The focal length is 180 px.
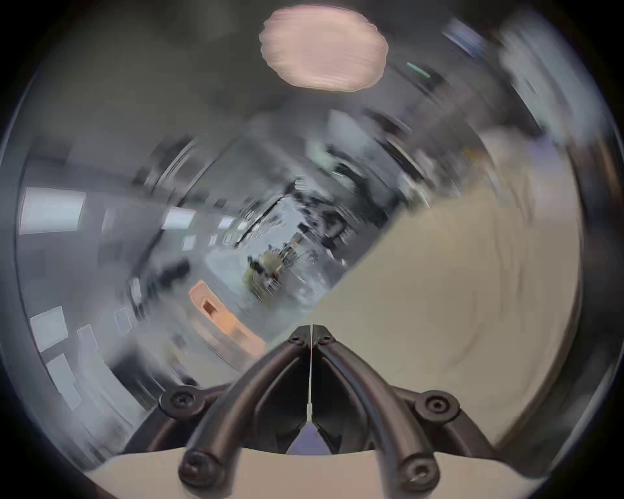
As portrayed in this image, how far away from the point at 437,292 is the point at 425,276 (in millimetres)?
118

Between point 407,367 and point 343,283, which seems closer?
point 407,367

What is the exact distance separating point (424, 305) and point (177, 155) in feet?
12.289

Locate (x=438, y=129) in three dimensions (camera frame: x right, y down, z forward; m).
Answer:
(0.771, -0.742, 0.794)

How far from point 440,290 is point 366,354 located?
12.61 inches

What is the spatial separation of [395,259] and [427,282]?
32.6 centimetres

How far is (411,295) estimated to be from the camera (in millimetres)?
596

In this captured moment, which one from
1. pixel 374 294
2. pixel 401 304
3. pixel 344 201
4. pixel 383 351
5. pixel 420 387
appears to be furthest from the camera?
pixel 344 201

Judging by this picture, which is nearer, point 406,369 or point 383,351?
point 406,369

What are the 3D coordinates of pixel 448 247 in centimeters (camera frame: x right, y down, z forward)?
(54.3, -1.1, 60.4)

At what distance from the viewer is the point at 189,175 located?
294.0cm

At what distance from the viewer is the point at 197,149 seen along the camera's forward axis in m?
2.593

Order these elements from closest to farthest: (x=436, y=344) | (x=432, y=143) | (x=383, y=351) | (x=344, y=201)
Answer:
1. (x=436, y=344)
2. (x=383, y=351)
3. (x=432, y=143)
4. (x=344, y=201)

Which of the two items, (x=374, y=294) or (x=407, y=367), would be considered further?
(x=374, y=294)

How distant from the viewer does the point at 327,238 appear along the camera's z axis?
4.380 m

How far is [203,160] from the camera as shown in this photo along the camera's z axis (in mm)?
2927

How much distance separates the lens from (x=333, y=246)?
437.5cm

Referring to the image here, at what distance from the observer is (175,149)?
234.1 centimetres

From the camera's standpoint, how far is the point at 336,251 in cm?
425.8

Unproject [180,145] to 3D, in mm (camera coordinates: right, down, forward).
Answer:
(-2316, -1833, 2336)

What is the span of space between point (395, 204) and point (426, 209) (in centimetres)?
185.2

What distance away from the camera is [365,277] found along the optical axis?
1009 mm

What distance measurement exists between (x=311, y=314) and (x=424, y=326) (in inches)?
30.26
